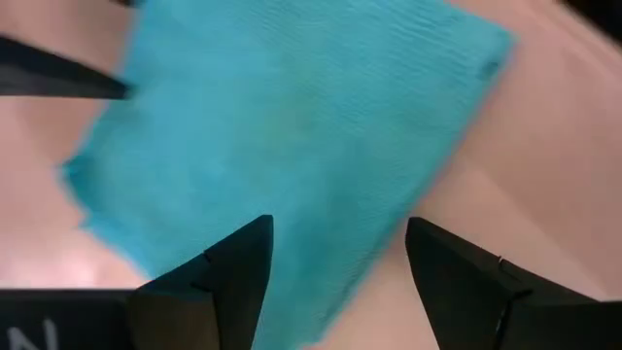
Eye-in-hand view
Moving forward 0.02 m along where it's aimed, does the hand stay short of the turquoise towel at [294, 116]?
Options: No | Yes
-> Yes
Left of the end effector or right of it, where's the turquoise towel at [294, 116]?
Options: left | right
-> left
